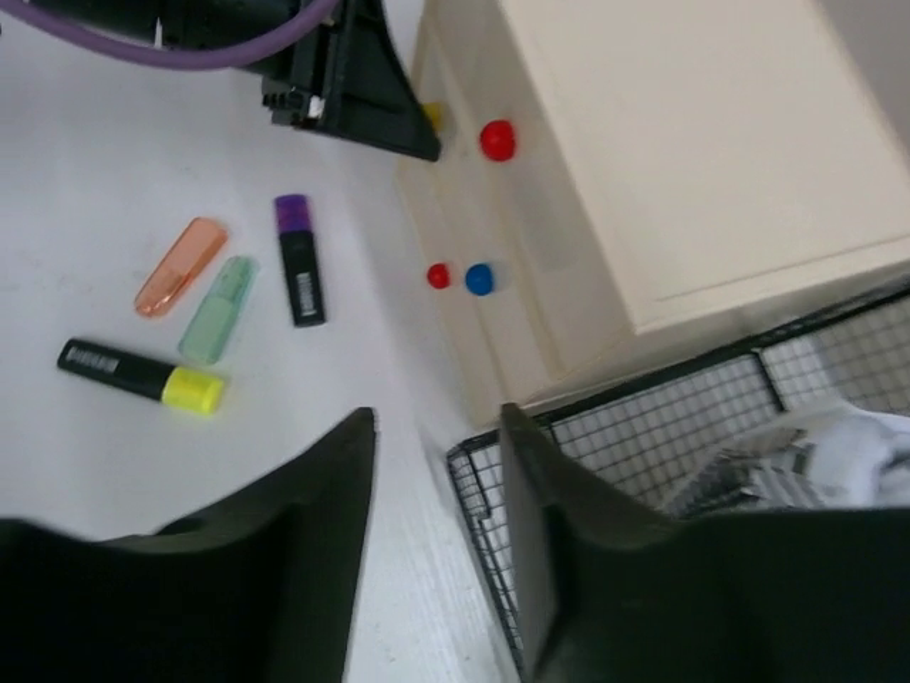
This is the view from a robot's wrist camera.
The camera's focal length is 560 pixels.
Imagine a barrier running down the right edge of the frame. Which would be nearer to it sideways, the blue knob or the yellow cap at x=191, y=390?
A: the blue knob
B: the yellow cap
A
Someone who gets it right says the yellow cap at x=191, y=390 is on which side of the gripper in the camera view, left or right?
A: right
B: left
B
Suppose a bug flipped the camera feed horizontally. Would the blue knob then show up to the right or left of the orange highlighter at x=194, y=249?
A: right
B: left
B
Relative to the purple-capped black highlighter at x=295, y=228, is a leftward gripper move in the camera view a move toward or away from it?
A: away from
B: toward
B
After turning the picture upside down, would the yellow cap at x=191, y=390 end up nearer the top edge than the purple-capped black highlighter at x=295, y=228?
A: no
B: yes
B
